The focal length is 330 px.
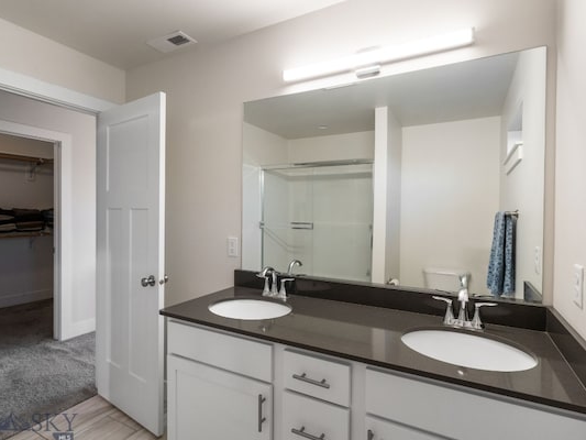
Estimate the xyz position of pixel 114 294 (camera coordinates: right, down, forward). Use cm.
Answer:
(-112, 47, 212)

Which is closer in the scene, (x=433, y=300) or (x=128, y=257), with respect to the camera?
(x=433, y=300)

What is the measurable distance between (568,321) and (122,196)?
2.19m

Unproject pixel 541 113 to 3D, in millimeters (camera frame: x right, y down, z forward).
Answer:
(916, -391, 1222)

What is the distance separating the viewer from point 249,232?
1.95 meters

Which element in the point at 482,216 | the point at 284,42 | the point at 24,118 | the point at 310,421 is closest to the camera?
the point at 310,421

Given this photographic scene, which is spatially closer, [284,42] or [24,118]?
[284,42]

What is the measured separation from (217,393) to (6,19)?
7.19ft

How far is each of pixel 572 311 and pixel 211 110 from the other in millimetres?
1957

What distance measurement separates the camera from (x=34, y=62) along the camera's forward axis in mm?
1932

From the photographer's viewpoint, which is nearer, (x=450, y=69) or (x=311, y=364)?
(x=311, y=364)

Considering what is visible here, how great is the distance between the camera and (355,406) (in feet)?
3.43

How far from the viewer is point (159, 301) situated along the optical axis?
180 centimetres

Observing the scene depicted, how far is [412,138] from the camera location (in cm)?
148

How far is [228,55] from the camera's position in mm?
1988

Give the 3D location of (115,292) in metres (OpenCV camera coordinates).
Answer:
(-1.11, 0.45, 2.11)

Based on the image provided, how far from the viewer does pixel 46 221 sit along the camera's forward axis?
449 cm

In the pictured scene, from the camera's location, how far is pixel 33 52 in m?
1.93

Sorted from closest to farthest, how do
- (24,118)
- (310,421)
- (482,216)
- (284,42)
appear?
(310,421)
(482,216)
(284,42)
(24,118)

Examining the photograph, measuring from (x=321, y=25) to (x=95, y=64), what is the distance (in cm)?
157

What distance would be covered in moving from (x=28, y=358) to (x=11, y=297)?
6.72 ft

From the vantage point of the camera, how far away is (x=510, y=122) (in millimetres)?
1298

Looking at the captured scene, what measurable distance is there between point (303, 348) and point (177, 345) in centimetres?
63
